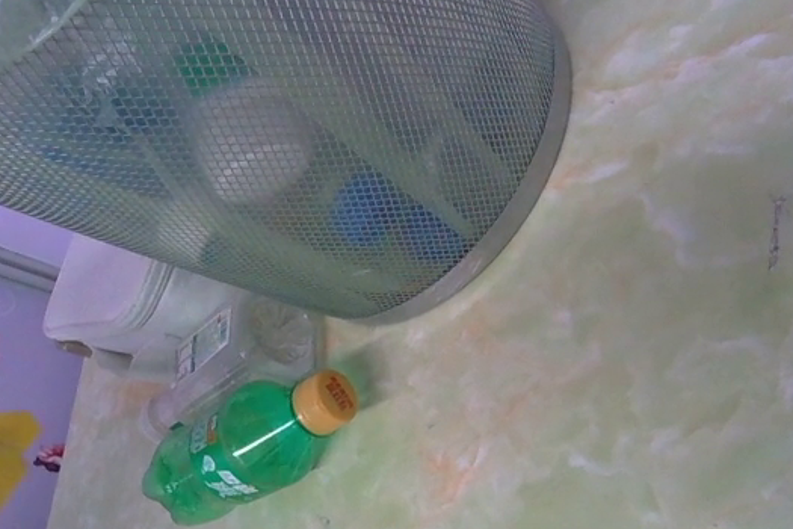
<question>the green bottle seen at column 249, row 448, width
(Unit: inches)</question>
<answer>The real-world width of the green bottle seen at column 249, row 448 is close to 2.2 in.</answer>
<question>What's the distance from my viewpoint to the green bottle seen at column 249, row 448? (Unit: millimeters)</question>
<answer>The estimated depth of the green bottle seen at column 249, row 448 from the camera is 303 mm.</answer>
